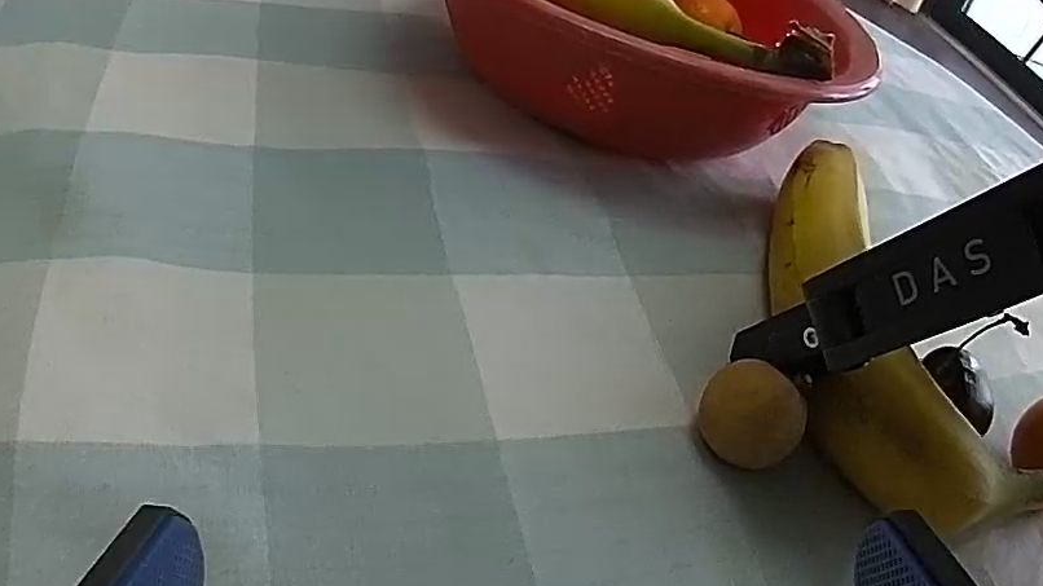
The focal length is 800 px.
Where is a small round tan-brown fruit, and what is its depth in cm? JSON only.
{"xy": [748, 415], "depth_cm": 18.8}
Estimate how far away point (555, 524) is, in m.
0.174
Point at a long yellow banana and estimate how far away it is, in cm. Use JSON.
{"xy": [885, 421], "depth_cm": 18.8}
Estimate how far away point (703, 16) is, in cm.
33.8
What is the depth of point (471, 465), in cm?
18.0
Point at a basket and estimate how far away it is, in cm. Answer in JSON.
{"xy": [626, 93], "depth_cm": 25.4}
